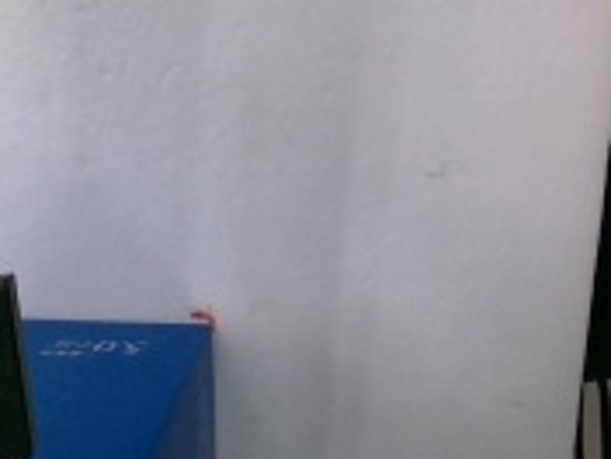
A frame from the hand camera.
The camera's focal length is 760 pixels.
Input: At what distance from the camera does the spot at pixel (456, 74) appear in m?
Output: 0.267 m
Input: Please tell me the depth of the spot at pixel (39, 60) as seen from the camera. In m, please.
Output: 0.270 m
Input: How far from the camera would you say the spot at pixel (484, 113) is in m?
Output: 0.269 m
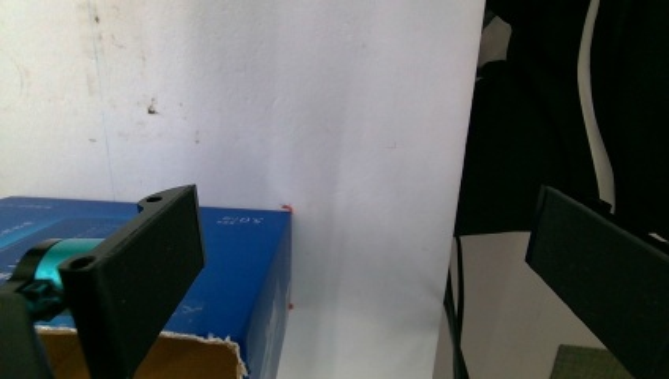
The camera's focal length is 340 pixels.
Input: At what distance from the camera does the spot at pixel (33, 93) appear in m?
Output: 0.272 m
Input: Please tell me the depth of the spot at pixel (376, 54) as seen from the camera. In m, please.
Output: 0.265 m
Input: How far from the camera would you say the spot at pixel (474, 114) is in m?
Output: 0.406 m
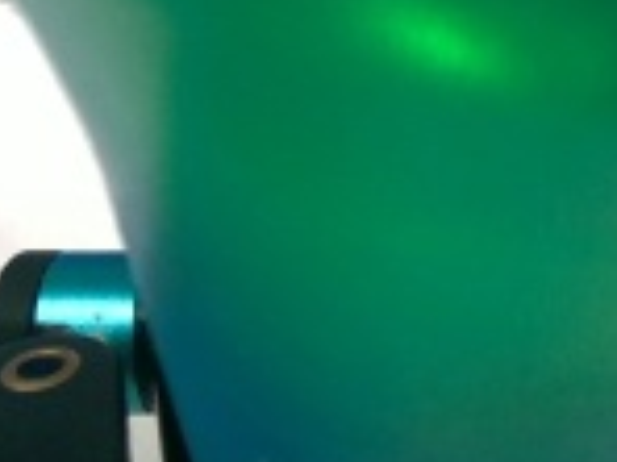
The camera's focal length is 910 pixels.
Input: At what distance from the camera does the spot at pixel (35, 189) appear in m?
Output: 0.229 m
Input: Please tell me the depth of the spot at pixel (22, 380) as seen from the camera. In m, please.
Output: 0.076 m
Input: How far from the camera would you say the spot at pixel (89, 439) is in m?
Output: 0.069 m
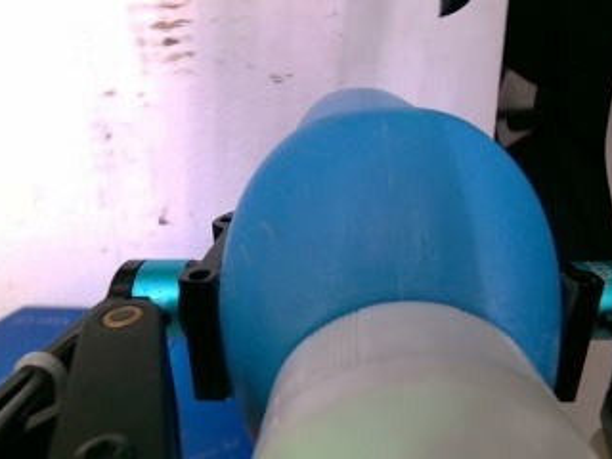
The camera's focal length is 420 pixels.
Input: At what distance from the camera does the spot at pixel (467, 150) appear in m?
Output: 0.076 m
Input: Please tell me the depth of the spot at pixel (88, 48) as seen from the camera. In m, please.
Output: 0.312 m
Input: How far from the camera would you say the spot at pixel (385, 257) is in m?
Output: 0.070 m
